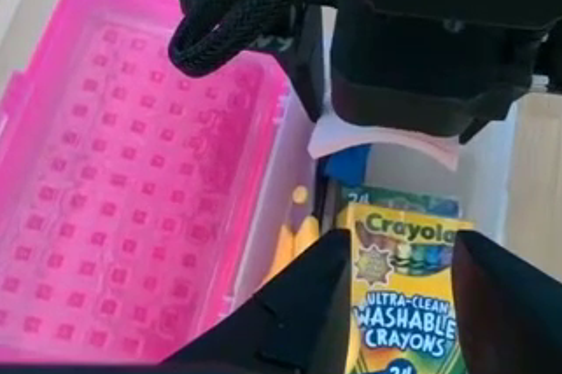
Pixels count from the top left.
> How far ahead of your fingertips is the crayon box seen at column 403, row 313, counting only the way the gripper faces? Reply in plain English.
Along the tool axis, the crayon box seen at column 403, row 313 sits beyond the tool tip by 5.7 inches.
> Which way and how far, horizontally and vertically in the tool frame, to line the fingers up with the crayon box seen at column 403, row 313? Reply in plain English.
The sideways and vertical offset from the gripper's axis to the crayon box seen at column 403, row 313 is 0.6 inches to the right and 4.5 inches down.
